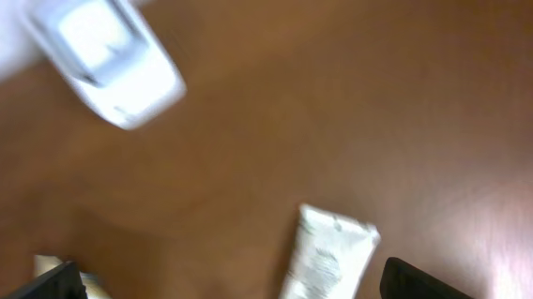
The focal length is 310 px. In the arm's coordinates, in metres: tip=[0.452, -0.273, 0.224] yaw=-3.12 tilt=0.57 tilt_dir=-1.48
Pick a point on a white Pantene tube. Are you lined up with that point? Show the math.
White Pantene tube: at (338, 240)
Where the gripper would land: (242, 224)
Gap right in the image ≈ 0.096 m
Gap up in the image ≈ -0.013 m
Image right, in the arm's axes = (cos(yaw), sin(yaw)) = (cos(-3.12), sin(-3.12)) = (-1.000, -0.022)
Image up, in the arm's axes = (-sin(yaw), cos(yaw)) = (0.022, -1.000)
Move = gap right × image right + gap up × image up = 0.096 × (-1.000, -0.022) + (-0.013) × (0.022, -1.000) = (-0.096, 0.011) m
Goal = tip + move = (0.452, -0.273) + (-0.096, 0.011) = (0.356, -0.262) m
Length of the move = √((-0.096)² + 0.011²) = 0.097 m
Lined up (within 0.02 m)? 0.097 ≥ 0.02, so no
